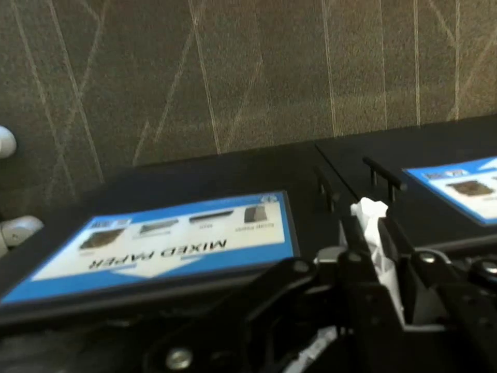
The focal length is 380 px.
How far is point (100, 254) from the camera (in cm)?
43.0
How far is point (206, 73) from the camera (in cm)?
90.0
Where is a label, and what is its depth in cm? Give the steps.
Position in the image: (226, 233)
Opposite edges: (47, 261), (288, 223)
Size in the image = sqrt((288 - 47)^2 + (261 - 223)^2) = 244 px
Actual size ≈ 27.7 cm
Depth = focal length * actual size / size in the image = 380 * 27.7 / 244 = 43.1 cm
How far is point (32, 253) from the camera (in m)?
0.459
